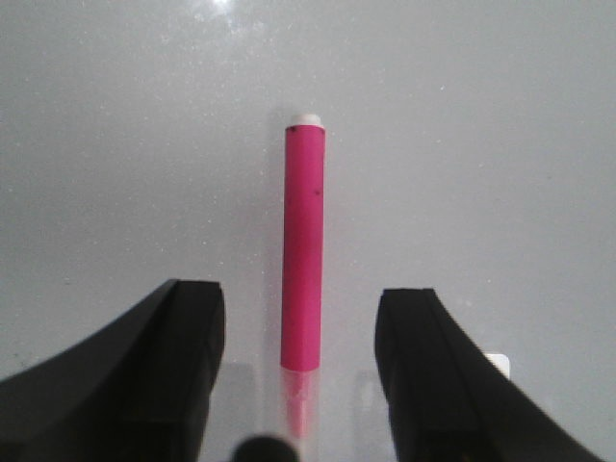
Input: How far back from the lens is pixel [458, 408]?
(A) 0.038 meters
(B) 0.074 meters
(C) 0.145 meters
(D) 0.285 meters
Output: (B)
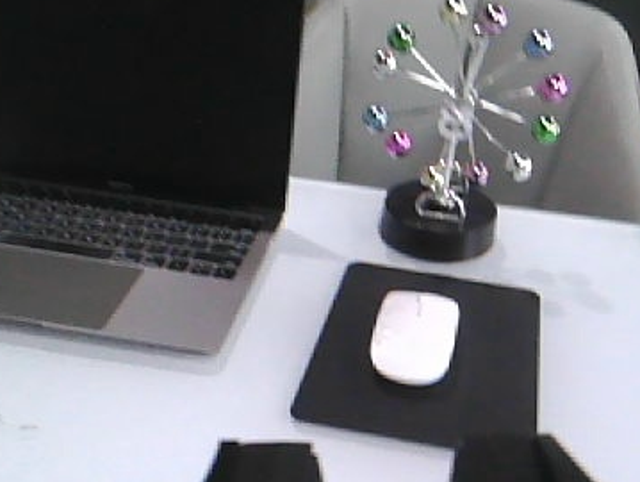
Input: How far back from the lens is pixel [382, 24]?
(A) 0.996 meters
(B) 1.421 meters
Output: (A)
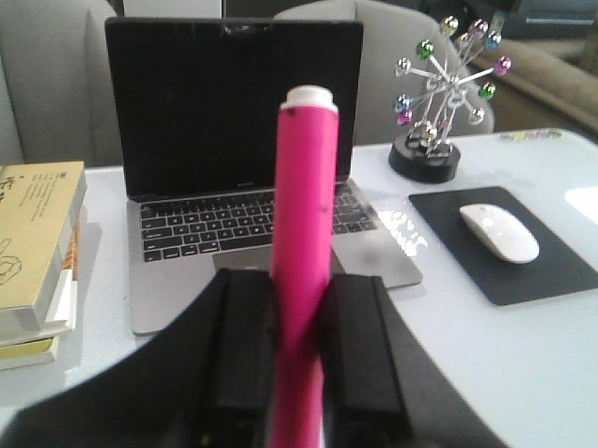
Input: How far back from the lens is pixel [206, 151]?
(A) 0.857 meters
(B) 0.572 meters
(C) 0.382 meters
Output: (B)
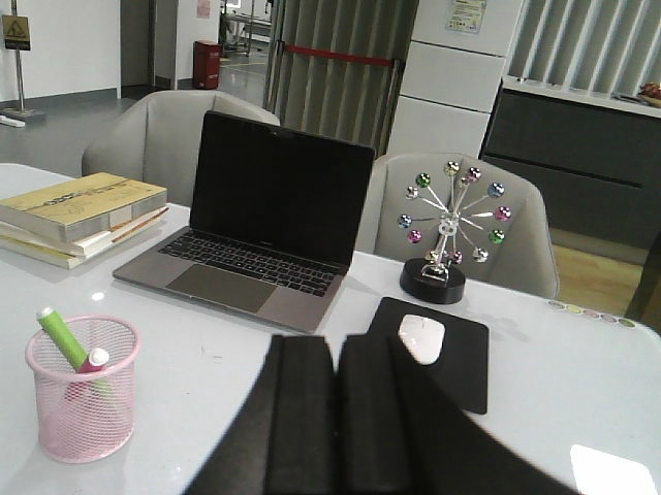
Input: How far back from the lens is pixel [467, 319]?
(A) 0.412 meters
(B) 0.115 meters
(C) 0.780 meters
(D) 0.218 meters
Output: (C)
